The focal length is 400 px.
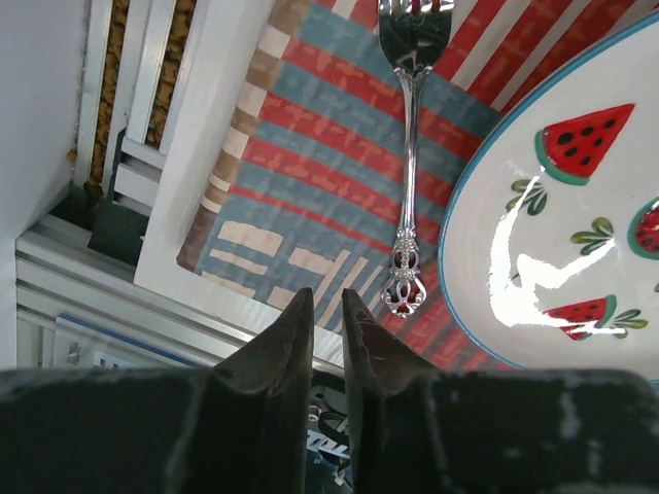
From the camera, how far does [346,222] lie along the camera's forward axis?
20.7cm

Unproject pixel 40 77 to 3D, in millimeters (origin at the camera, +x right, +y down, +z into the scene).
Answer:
(-146, -85, 198)

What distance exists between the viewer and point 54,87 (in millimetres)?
212

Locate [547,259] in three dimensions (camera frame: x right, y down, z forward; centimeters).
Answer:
(10.8, 0.6, 20.0)

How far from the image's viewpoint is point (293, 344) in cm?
9.2

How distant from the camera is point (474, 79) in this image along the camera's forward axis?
15.7 centimetres

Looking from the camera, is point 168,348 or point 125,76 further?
point 168,348

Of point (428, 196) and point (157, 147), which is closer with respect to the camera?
point (428, 196)

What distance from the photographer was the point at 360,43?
0.152m

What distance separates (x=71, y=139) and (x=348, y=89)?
0.194 metres

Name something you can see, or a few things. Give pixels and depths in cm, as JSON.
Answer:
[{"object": "silver fork", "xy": [410, 154], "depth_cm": 17.7}]

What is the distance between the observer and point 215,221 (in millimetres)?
201

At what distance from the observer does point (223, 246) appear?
214 millimetres

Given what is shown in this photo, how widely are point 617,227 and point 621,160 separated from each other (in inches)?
1.43

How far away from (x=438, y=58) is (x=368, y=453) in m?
0.143

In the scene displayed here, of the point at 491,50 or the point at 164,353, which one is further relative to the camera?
the point at 164,353

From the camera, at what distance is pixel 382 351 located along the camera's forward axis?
0.087 meters

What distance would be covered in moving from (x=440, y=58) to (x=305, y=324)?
0.115m
